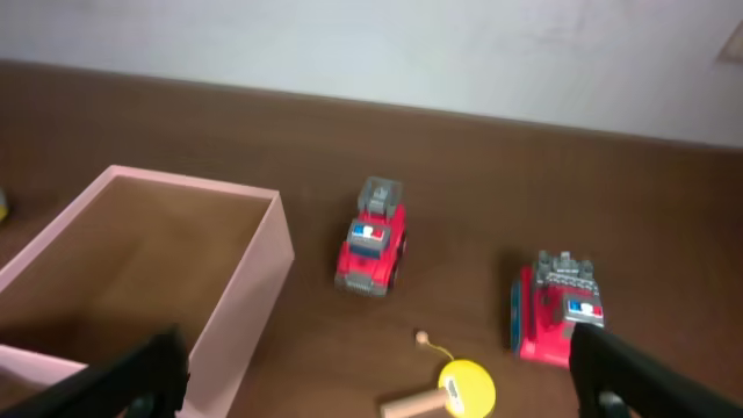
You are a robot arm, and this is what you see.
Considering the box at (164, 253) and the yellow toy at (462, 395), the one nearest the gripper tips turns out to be the yellow toy.
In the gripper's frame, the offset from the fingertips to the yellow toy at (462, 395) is 8.1 cm to the right, 21.1 cm down and 15.6 cm forward.
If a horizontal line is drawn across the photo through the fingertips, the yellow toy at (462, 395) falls below it.
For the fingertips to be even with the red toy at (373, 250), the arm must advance 24.4 cm.
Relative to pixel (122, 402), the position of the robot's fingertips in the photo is higher.
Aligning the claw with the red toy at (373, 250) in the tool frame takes 0.3 cm to the right and 11.8 cm down.
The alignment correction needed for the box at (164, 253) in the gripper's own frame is 23.7 cm to the left and 15.6 cm down.
